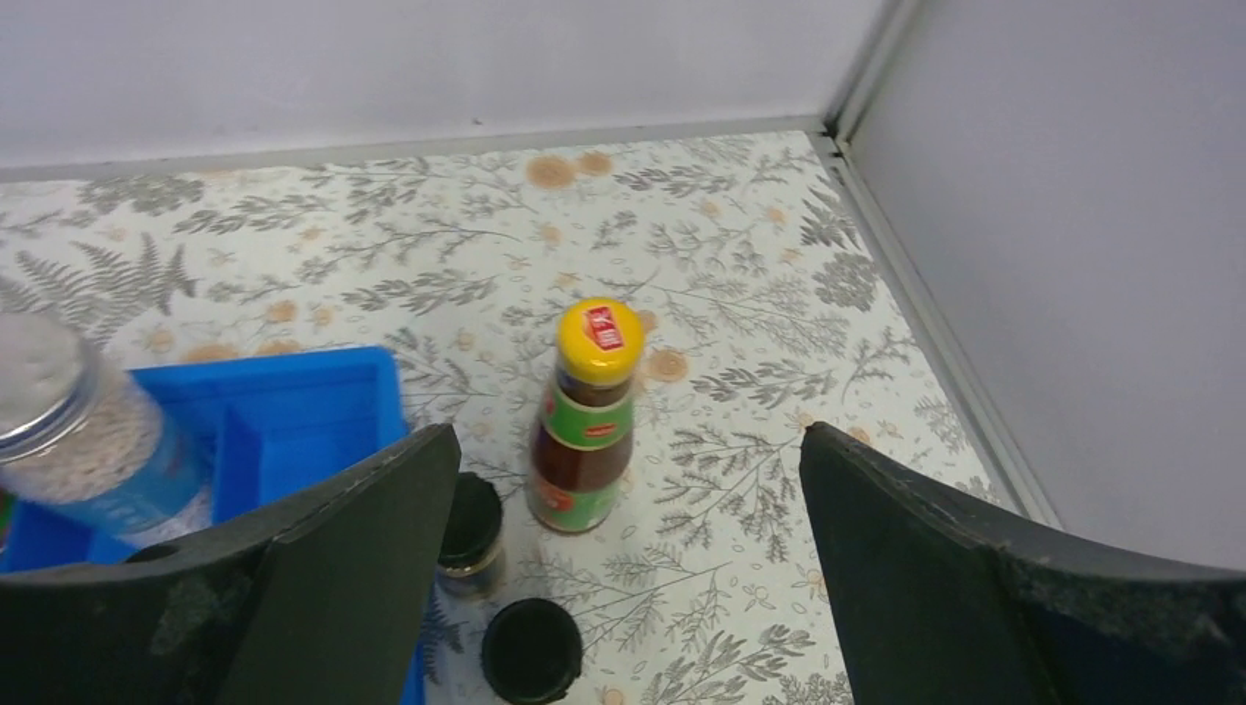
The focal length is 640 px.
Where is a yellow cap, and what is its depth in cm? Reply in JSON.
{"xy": [598, 326], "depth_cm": 23.6}
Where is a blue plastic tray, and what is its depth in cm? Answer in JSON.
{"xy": [291, 414], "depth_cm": 36.0}
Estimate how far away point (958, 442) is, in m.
0.459
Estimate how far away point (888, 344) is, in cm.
49.5
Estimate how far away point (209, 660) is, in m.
0.063
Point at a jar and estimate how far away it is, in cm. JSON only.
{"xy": [582, 436], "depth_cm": 27.2}
